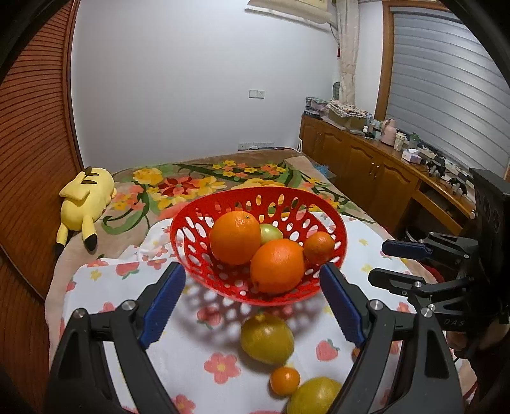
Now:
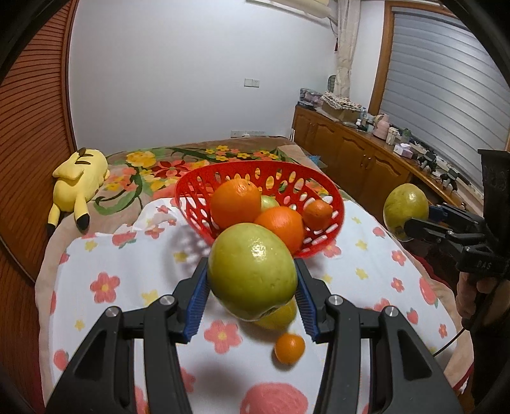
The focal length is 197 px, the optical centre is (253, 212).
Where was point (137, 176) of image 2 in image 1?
[144, 194]
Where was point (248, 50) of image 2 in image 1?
[250, 61]
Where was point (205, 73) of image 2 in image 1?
[209, 86]
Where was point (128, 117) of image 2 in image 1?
[135, 133]
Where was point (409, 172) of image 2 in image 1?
[418, 178]
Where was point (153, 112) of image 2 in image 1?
[160, 127]
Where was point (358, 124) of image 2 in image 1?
[365, 131]
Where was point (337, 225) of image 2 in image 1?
[339, 258]
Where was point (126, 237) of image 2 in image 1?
[129, 267]
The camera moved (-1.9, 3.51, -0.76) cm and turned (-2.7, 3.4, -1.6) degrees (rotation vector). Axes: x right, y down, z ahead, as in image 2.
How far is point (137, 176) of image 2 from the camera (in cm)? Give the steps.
In image 1: (144, 194)
Lens distortion: too large to triangulate
Depth by eye: about 89.8 cm
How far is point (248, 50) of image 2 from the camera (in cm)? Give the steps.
In image 1: (250, 61)
Lens distortion: too large to triangulate
Depth by eye: about 144.1 cm
